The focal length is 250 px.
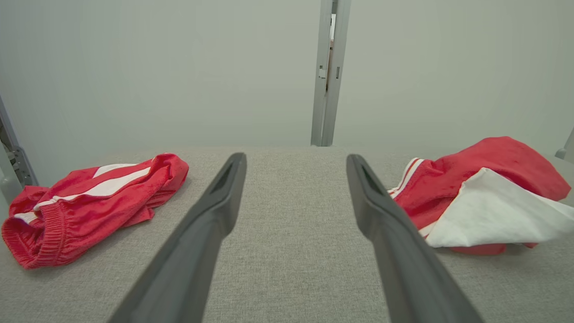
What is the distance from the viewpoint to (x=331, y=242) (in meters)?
0.293

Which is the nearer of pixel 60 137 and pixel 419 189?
pixel 419 189

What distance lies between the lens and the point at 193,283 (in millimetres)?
64

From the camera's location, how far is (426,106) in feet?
2.715

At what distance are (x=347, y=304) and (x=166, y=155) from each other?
0.294 meters

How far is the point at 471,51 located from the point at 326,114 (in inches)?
19.39

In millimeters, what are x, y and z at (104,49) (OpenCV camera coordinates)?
(-525, -322, 683)

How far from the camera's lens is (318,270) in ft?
0.860

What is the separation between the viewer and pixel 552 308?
0.766 ft

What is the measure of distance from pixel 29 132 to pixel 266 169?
0.892 m

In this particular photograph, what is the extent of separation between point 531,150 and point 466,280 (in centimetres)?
19.3

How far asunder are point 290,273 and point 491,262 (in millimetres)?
224

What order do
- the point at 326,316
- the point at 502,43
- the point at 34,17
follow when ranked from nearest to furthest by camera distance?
1. the point at 326,316
2. the point at 34,17
3. the point at 502,43

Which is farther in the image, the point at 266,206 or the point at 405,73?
the point at 405,73

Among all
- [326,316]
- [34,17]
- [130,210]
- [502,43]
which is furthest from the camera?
[502,43]

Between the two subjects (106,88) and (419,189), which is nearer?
(419,189)

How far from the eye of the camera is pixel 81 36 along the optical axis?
66.1 cm

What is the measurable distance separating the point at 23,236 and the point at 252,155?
331 mm

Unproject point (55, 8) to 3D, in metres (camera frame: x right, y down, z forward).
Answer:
(-0.632, -0.417, 0.623)

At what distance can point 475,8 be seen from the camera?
694mm

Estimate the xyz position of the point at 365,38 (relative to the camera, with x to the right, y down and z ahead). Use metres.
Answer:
(0.232, -0.365, 0.716)

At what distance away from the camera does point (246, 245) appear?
28.6cm

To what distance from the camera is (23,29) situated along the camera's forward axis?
25.13 inches
